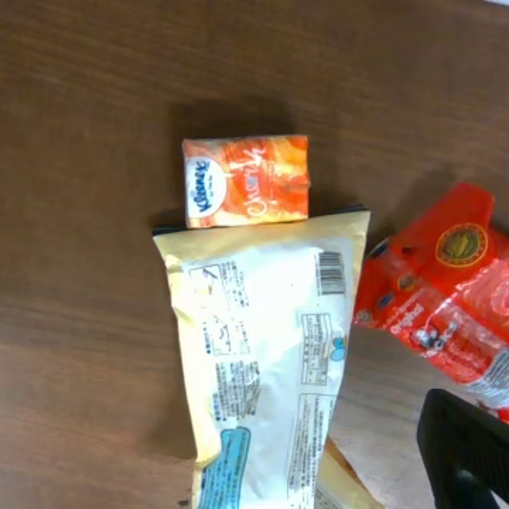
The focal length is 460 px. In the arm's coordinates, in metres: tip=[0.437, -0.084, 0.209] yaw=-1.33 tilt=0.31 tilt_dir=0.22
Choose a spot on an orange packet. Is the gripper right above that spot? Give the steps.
Orange packet: pixel (248, 178)
Going straight down, the gripper lands at: (194, 268)
Offset right in the image ≈ 0.032 m
Offset up in the image ≈ 0.053 m
Image right, in the arm's axes = (cos(yaw), sin(yaw)) = (cos(-1.33), sin(-1.33)) = (0.238, -0.971)
Image up, in the arm's axes = (-sin(yaw), cos(yaw)) = (0.971, 0.238)
Move = offset right * image right + offset up * image up = 0.032 * (0.238, -0.971) + 0.053 * (0.971, 0.238) = (0.059, -0.018) m
Target = tip + move = (0.437, -0.084) + (0.059, -0.018) = (0.496, -0.102) m
Distance to move = sqrt(0.059^2 + (-0.018)^2) = 0.062 m
Lined up (within 0.02 m)? 0.062 >= 0.02, so no
